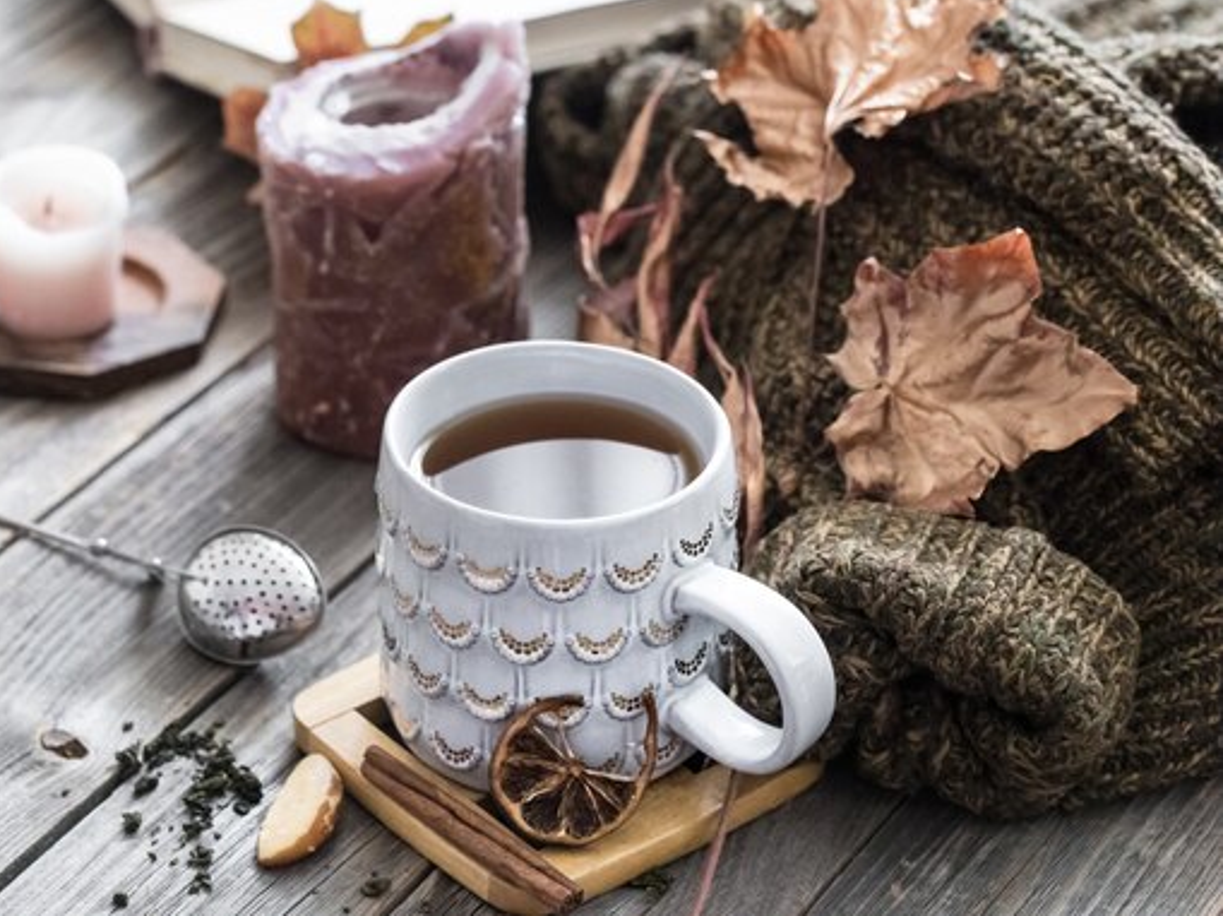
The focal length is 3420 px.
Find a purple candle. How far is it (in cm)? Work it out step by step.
Position in the image: (392, 222)
Opposite edges: (330, 448), (455, 25)
Span in the image = √((455 − 330)² + (448 − 25)²) = 441 px
True span ≈ 14.0 cm
Distance from the camera = focal length × true span / span in the image = 3420 × 14.0 / 441 = 108.6 cm
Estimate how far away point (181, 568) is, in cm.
105.7
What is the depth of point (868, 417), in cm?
99.9
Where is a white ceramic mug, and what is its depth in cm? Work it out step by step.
Position in the image: (580, 587)
Opposite edges: (383, 453), (806, 746)
Span in the image = √((806 − 383)² + (746 − 453)²) = 515 px
True span ≈ 14.0 cm
Distance from the camera = focal length × true span / span in the image = 3420 × 14.0 / 515 = 93.0 cm
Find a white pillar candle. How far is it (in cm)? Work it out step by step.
Position in the image: (54, 239)
Opposite edges: (51, 147), (56, 337)
Span in the image = √((56 − 51)² + (337 − 147)²) = 190 px
True span ≈ 6.4 cm
Distance from the camera = focal length × true span / span in the image = 3420 × 6.4 / 190 = 115.2 cm
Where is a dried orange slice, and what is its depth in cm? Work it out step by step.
Position in the image: (563, 777)
Opposite edges: (493, 760), (642, 796)
Span in the image = √((642 − 493)² + (796 − 760)²) = 153 px
True span ≈ 4.2 cm
Distance from the camera = focal length × true span / span in the image = 3420 × 4.2 / 153 = 93.9 cm
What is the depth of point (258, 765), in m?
0.994
